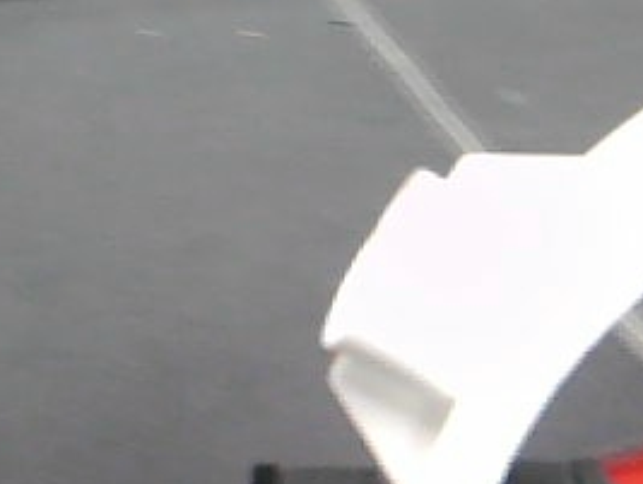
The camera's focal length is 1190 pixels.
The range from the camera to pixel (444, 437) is 99 mm.
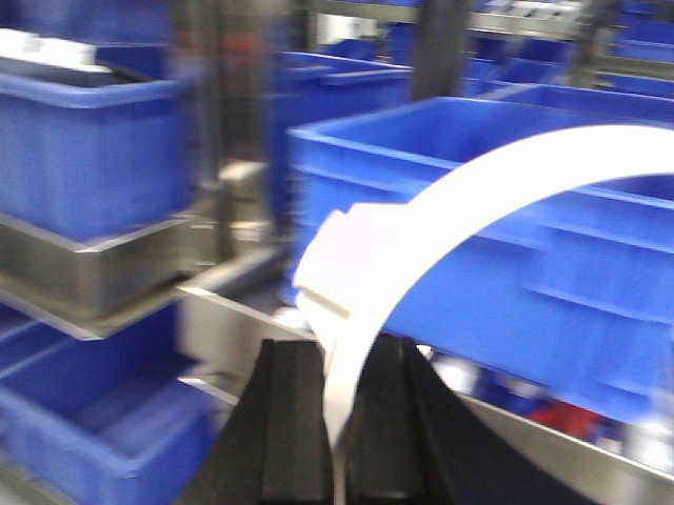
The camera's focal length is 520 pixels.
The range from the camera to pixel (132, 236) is 550 mm.
